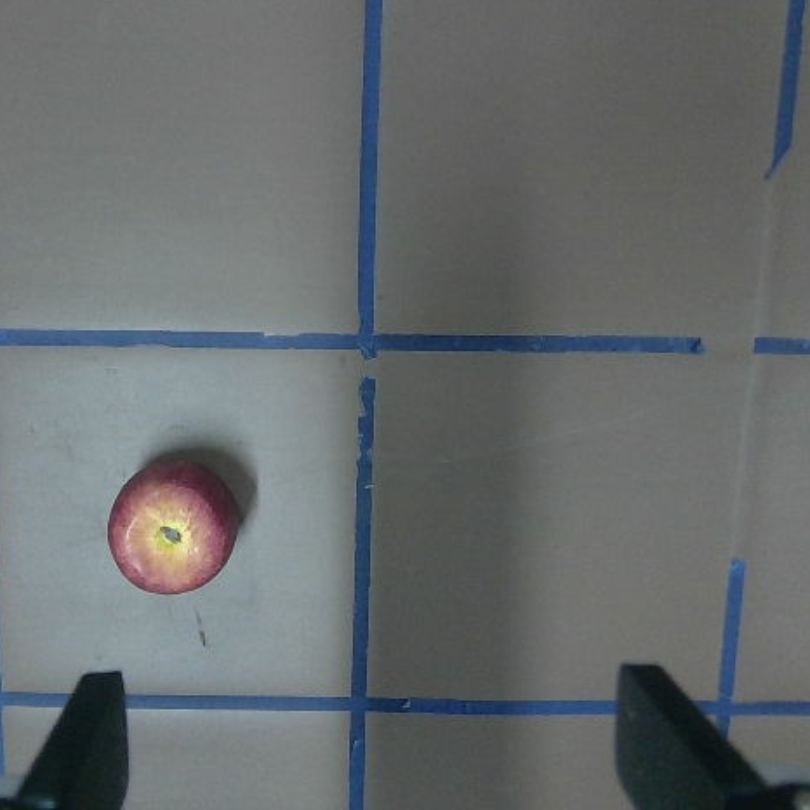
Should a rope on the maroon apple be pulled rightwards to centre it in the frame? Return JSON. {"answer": "yes"}
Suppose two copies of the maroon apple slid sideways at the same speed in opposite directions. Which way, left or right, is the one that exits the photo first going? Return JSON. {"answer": "left"}
